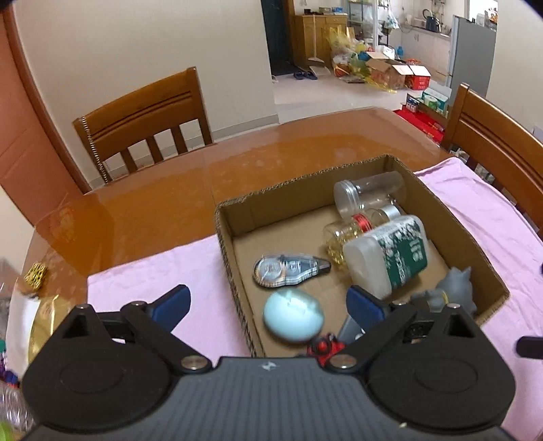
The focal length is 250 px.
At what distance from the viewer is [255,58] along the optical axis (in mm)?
1634

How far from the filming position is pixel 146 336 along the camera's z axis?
70 mm

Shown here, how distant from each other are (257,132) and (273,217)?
28.0cm

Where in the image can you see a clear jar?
[366,193]

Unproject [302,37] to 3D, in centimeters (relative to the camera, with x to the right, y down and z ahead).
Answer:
(47.2, -267.0, 278.2)

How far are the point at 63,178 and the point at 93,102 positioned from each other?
63.4 centimetres

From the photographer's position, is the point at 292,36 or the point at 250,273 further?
the point at 292,36

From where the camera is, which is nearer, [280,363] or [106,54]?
[280,363]

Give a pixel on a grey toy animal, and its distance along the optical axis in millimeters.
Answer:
(448,292), 203 millimeters

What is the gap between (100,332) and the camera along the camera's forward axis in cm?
6.6

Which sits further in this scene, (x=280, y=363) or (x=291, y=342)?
(x=291, y=342)

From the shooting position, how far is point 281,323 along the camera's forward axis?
0.223 meters

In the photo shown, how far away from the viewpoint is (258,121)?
2.061 m

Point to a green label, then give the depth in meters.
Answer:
[390,258], 0.218 meters

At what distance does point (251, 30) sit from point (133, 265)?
1.878 m

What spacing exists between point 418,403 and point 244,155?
0.476 m

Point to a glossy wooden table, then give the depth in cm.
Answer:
(204, 176), 44.5 cm

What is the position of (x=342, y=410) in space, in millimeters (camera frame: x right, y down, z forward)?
(16, 39, 42)

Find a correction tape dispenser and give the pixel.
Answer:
(288, 271)

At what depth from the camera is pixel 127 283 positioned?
0.313 m

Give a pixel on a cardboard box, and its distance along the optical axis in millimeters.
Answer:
[234,217], 306 millimeters

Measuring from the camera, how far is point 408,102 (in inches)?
57.29

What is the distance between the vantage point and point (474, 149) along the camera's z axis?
431mm
